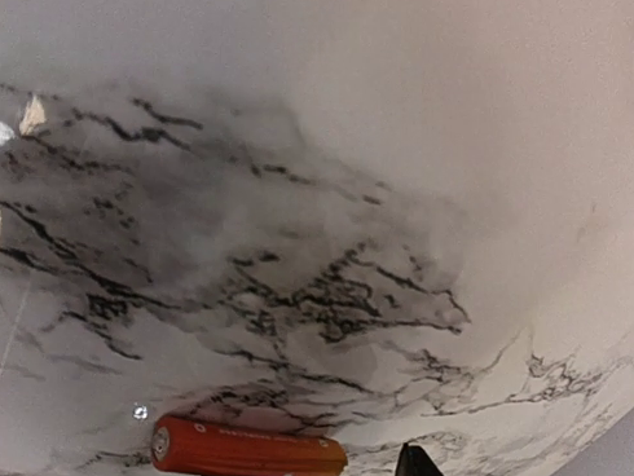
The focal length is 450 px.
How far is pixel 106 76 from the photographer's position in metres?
0.038

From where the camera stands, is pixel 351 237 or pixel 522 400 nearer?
pixel 351 237

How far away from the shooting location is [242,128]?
1.84 inches

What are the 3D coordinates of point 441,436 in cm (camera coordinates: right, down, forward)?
(3.9, 6.1, 12.4)

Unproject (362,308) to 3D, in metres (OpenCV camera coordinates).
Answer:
(0.007, 0.011, 0.072)

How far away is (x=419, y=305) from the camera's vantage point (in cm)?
7.7

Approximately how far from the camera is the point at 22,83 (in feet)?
0.115

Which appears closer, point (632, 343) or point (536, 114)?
point (536, 114)

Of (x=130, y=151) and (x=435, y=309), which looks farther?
(x=435, y=309)

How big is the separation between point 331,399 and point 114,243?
5.6cm

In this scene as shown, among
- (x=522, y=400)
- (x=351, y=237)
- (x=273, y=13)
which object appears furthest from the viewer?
(x=522, y=400)

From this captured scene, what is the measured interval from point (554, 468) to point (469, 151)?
0.326 metres

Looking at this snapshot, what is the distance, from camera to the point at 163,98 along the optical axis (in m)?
0.042

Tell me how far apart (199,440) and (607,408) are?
0.245 m

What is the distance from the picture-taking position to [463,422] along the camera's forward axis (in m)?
0.122

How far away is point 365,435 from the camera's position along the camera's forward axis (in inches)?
4.08

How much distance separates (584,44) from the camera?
5.4 cm

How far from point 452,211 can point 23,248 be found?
0.059 m

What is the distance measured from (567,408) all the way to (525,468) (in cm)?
8.4

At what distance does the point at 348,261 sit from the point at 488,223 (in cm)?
2.5

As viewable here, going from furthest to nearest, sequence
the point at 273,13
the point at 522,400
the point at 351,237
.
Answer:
1. the point at 522,400
2. the point at 351,237
3. the point at 273,13

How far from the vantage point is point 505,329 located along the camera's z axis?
9.4 centimetres

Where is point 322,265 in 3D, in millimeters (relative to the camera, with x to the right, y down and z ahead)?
(1, 4, 63)
